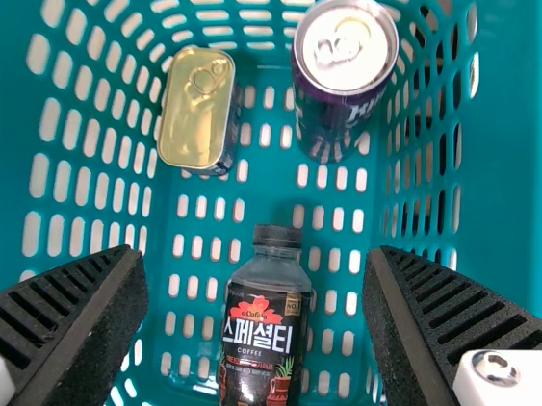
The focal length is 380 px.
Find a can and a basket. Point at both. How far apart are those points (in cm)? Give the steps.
Can: at (345, 42), depth ~ 19.8 cm
Basket: at (448, 180), depth ~ 20.5 cm
Difference across the image ~ 9.2 cm
Depth difference = 20.5 - 19.8 = 0.7 cm
Straight-line distance = sqrt(difference across the image**2 + depth difference**2) = sqrt(9.2**2 + 0.7**2) = 9.2 cm
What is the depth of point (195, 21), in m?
0.303
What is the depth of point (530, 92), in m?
0.141
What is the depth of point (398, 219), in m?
0.278
